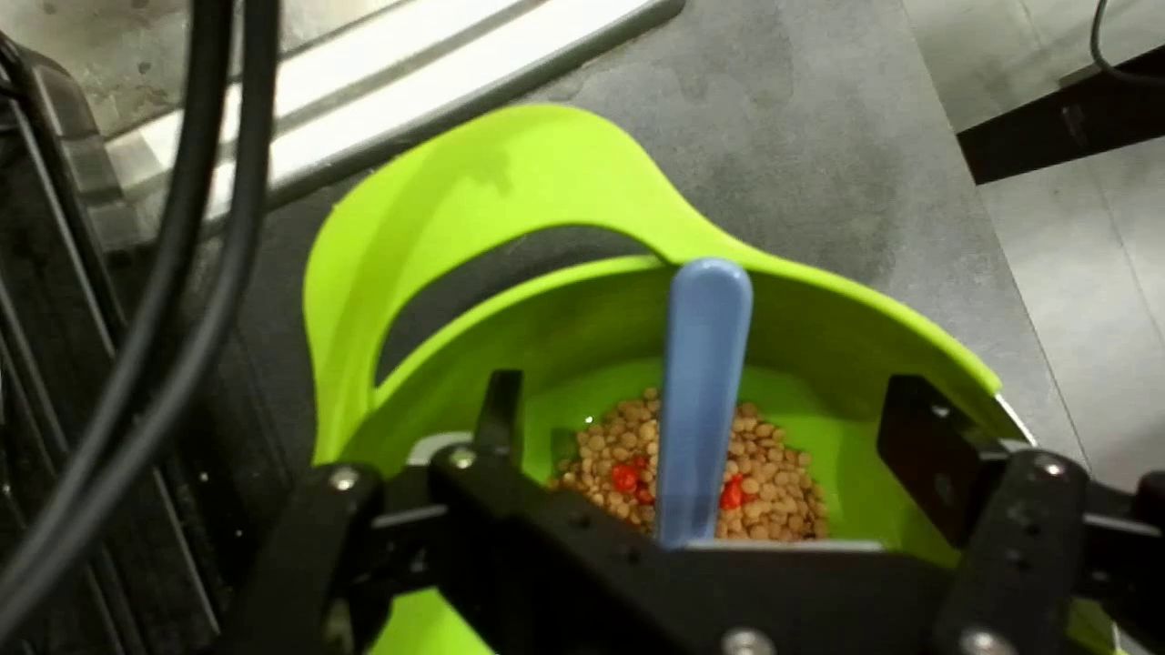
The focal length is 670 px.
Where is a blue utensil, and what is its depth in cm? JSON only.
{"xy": [710, 298], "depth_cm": 14.1}
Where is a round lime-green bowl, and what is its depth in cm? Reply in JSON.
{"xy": [535, 169], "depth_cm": 14.7}
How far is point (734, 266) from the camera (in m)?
0.138
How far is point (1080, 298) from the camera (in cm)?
110.5
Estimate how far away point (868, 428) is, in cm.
19.9
